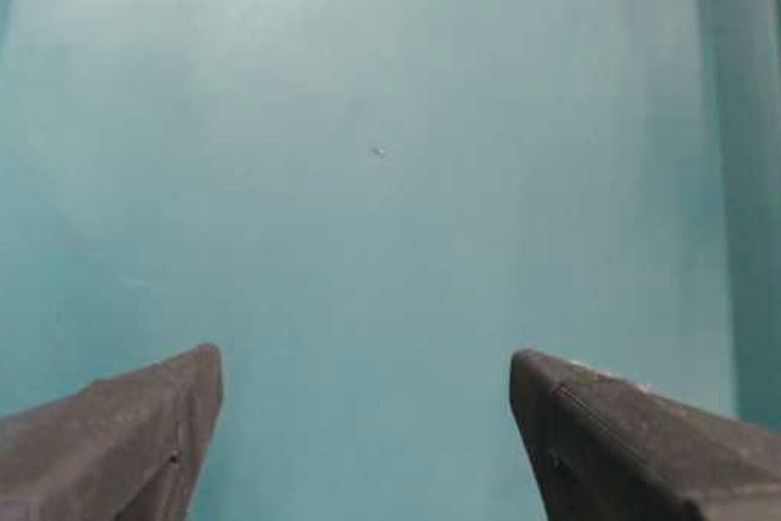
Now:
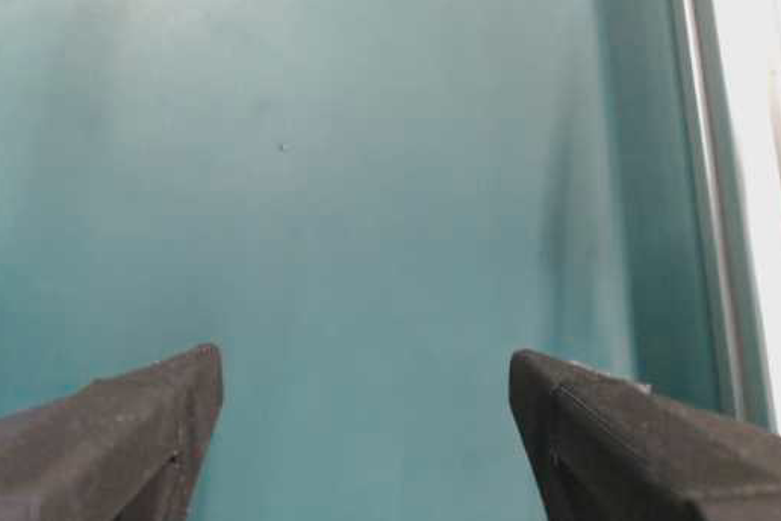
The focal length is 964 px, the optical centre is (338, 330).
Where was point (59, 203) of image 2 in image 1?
[146, 197]
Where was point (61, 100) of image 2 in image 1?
[152, 92]
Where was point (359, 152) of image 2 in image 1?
[454, 162]
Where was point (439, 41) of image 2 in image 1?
[541, 53]
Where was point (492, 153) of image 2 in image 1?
[591, 171]
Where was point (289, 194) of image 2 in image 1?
[381, 201]
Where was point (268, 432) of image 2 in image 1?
[349, 444]
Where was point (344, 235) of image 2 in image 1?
[435, 246]
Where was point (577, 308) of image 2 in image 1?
[673, 336]
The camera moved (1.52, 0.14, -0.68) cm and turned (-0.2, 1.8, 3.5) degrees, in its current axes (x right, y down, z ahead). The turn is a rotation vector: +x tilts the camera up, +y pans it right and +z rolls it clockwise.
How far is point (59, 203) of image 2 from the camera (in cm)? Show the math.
Same point in image 1: (146, 197)
Lens distortion: small
Without the rotation = (146, 197) rotated by (0.2, -1.8, -3.5) degrees = (106, 206)
Shift in x = 106 - 59 = 47 px
Pixels from centre = 106 - 338 = -232 px
Depth = (focal length × move right - pixels from centre × move ahead) / shift = (964 × 1.52 - (-232) × (-0.68)) / 47 = (1465.28 - 157.76) / 47 = 1307.52 / 47 = 27.8 cm
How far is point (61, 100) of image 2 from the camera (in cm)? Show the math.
Same point in image 1: (152, 92)
Lens distortion: small
Without the rotation = (152, 92) rotated by (0.2, -1.8, -3.5) degrees = (106, 100)
Shift in x = 106 - 61 = 45 px
Pixels from centre = 106 - 338 = -232 px
Depth = (focal length × move right - pixels from centre × move ahead) / shift = (964 × 1.52 - (-232) × (-0.68)) / 45 = (1465.28 - 157.76) / 45 = 1307.52 / 45 = 29.1 cm
